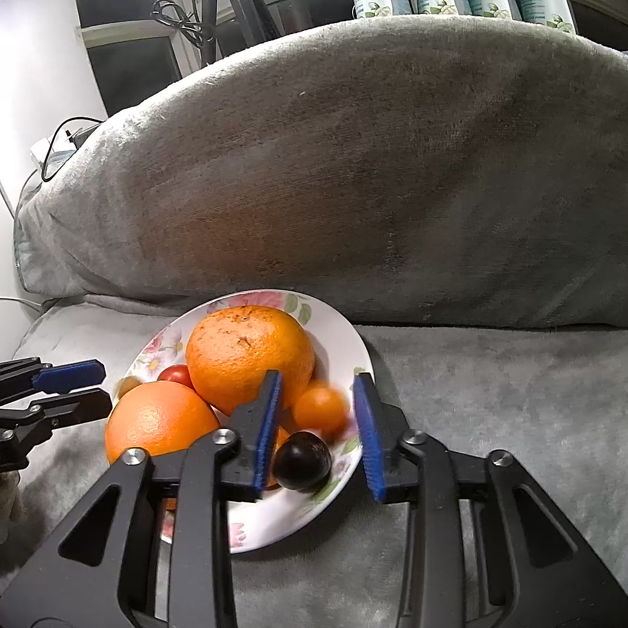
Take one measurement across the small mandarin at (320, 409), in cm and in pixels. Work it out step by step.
Real size ≈ 2.7 cm
Endpoints: (297, 399), (348, 421)
Size in pixels = √((348 − 297)² + (421 − 399)²) = 56 px
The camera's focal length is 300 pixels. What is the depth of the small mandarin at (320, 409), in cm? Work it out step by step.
Depth = focal length × real size / size in pixels = 300 × 2.7 / 56 = 14.5 cm
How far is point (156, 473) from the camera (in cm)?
6.4
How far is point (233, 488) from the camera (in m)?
0.064
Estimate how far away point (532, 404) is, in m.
0.130
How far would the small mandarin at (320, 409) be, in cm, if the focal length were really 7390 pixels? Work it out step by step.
Depth = focal length × real size / size in pixels = 7390 × 2.7 / 56 = 356.3 cm
